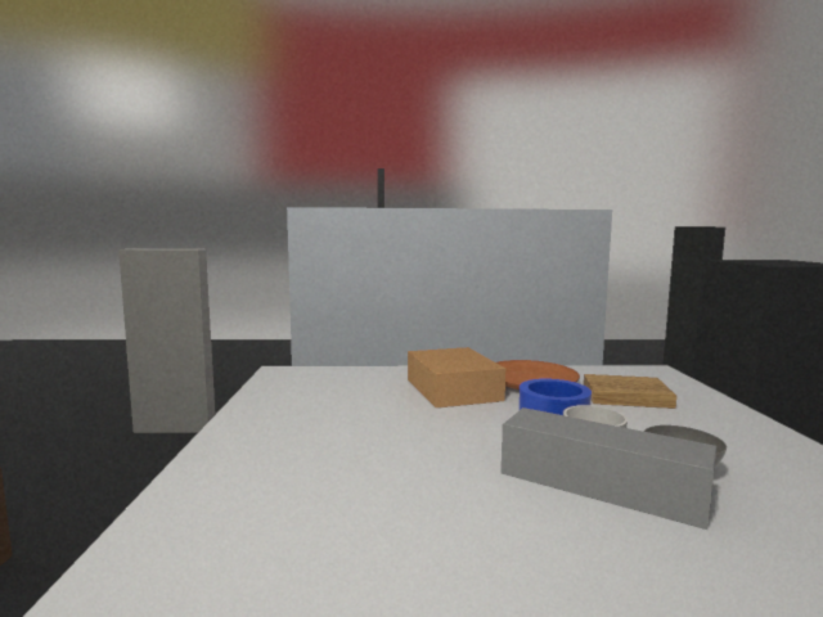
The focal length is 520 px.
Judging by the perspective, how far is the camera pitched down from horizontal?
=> About 9 degrees.
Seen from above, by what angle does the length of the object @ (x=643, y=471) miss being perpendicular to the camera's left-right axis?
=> About 58 degrees.
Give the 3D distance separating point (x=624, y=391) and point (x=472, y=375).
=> About 24.1 cm.
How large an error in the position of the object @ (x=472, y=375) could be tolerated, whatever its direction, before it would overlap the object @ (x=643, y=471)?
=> About 18.2 cm.
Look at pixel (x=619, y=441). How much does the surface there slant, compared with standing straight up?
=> About 89 degrees.
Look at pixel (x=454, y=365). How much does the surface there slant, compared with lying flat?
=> About 1 degree.
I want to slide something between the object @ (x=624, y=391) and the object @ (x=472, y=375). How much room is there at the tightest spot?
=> About 13.9 cm.
